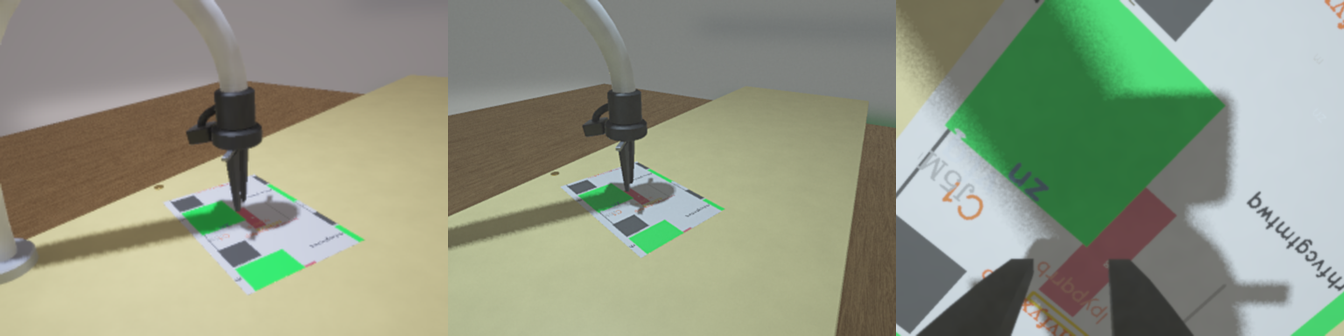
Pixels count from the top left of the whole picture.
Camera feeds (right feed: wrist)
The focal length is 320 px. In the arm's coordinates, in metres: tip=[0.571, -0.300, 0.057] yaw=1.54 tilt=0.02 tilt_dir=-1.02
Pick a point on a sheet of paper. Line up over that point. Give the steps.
Sheet of paper: at (1133, 167)
Where the gripper would land: (1077, 233)
Error right in the image ≈ 0.025 m
Error up in the image ≈ 0.032 m
Image right, in the arm's axes = (cos(yaw), sin(yaw)) = (cos(1.54), sin(1.54)) = (0.031, 1.000)
Image up, in the arm's axes = (-sin(yaw), cos(yaw)) = (-1.000, 0.031)
Move = error right × image right + error up × image up = 0.025 × (0.031, 1.000) + 0.032 × (-1.000, 0.031) = (-0.031, 0.026) m
Goal = tip + move = (0.571, -0.300) + (-0.031, 0.026) = (0.540, -0.274) m
Length of the move = √((-0.031)² + 0.026²) = 0.040 m
Lined up before the move (within 0.02 m)? 0.040 ≥ 0.02, so no
